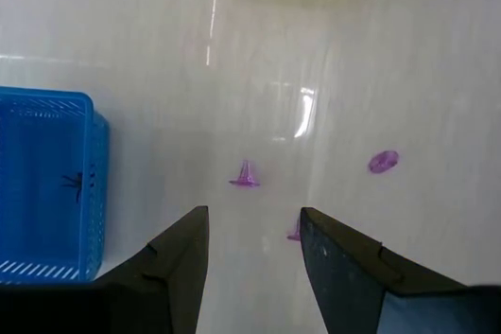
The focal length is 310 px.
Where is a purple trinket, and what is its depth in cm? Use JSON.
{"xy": [386, 159], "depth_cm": 24.6}
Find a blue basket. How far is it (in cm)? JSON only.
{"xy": [15, 138], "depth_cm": 25.3}
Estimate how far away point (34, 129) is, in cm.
25.2
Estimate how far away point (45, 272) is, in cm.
24.8
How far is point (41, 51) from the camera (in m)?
0.251
